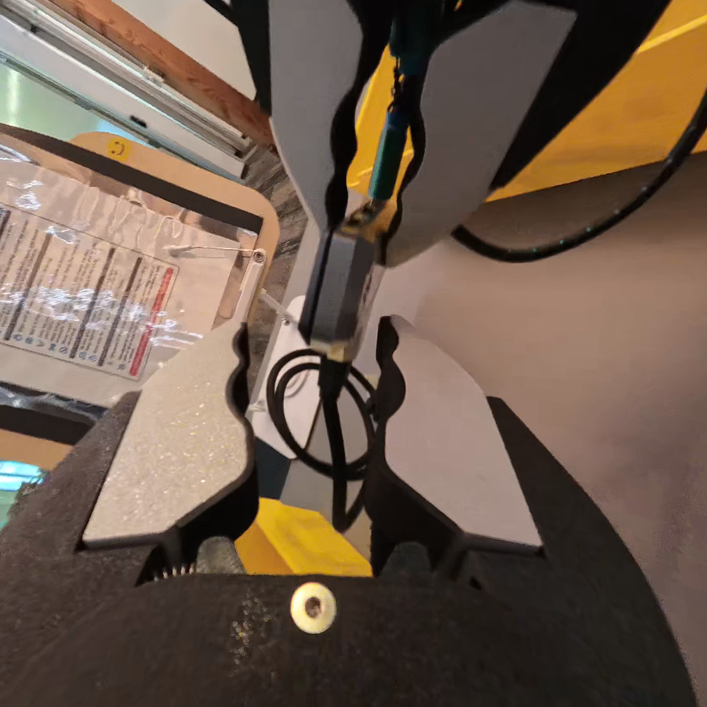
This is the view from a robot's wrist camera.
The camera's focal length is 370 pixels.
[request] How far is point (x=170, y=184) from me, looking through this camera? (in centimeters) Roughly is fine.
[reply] 38 centimetres
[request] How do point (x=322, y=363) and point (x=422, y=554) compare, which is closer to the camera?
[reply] Point (x=422, y=554)
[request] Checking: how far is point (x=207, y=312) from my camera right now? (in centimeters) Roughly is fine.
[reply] 38 centimetres
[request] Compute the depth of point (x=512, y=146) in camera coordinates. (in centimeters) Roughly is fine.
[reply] 10 centimetres
